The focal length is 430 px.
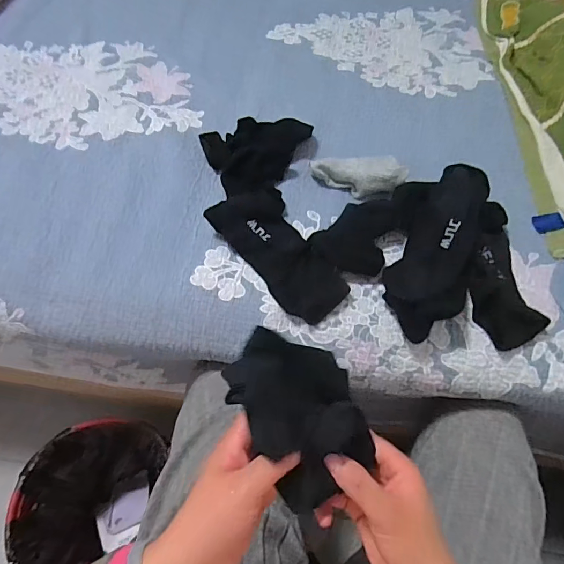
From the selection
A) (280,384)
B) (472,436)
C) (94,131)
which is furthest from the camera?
(94,131)

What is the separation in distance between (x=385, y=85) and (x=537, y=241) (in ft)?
1.205

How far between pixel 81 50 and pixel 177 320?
0.575 meters

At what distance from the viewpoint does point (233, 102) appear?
689 mm

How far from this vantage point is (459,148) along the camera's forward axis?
2.129ft

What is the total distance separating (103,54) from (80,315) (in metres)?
0.514

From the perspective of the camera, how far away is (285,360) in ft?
0.972

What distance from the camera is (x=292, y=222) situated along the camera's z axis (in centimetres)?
54.9

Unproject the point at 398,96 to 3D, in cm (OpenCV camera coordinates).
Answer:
(19.3, -30.9, 71.2)

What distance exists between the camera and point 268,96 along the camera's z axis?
2.297ft

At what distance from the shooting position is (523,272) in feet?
1.706

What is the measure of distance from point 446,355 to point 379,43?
2.000 feet

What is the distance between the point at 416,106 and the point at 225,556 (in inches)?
26.50

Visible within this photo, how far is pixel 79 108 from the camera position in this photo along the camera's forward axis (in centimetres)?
67.9

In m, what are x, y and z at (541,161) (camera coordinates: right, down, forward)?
(0.374, -0.174, 0.617)

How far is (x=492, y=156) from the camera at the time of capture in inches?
24.97

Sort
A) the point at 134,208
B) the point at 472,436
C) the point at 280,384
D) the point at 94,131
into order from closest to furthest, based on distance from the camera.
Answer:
the point at 280,384, the point at 472,436, the point at 134,208, the point at 94,131

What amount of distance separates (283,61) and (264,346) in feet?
2.040

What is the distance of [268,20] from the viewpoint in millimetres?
821

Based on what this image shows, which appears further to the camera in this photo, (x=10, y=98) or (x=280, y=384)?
(x=10, y=98)

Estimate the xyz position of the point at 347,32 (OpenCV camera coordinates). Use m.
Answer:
(0.122, -0.468, 0.802)

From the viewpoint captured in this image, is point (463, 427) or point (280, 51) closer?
point (463, 427)

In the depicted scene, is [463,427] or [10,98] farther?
[10,98]
